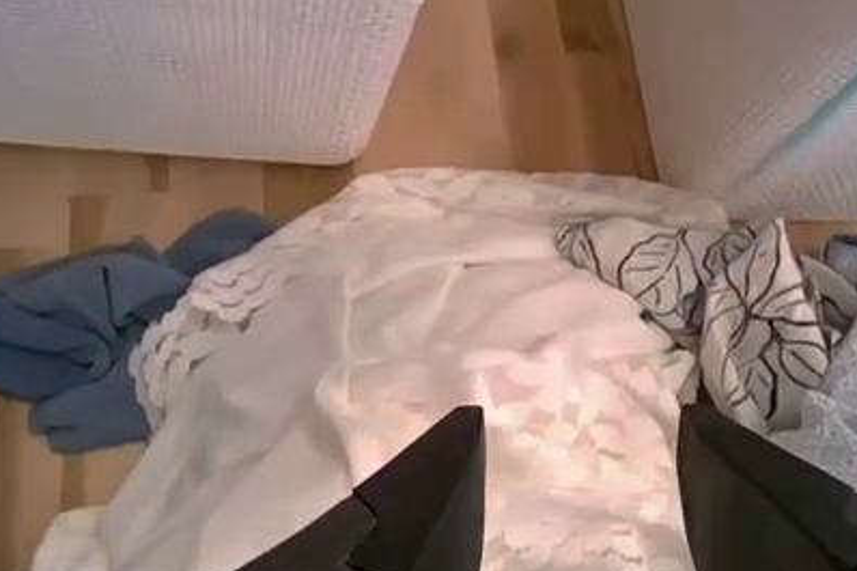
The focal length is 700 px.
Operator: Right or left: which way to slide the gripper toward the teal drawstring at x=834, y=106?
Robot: right
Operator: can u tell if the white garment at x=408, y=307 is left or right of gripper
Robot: left
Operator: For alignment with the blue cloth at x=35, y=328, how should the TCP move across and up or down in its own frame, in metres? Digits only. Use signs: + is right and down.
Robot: -0.210, 0.051
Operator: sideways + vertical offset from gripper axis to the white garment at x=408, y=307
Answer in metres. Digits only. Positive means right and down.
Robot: -0.054, 0.047
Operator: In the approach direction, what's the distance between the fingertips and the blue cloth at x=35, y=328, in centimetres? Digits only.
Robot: 17.6
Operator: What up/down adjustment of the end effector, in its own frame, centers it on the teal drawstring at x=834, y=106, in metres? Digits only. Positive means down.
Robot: -0.037
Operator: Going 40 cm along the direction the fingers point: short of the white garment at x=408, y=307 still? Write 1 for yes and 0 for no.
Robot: 0
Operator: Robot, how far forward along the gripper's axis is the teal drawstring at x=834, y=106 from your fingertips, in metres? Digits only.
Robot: 0.193
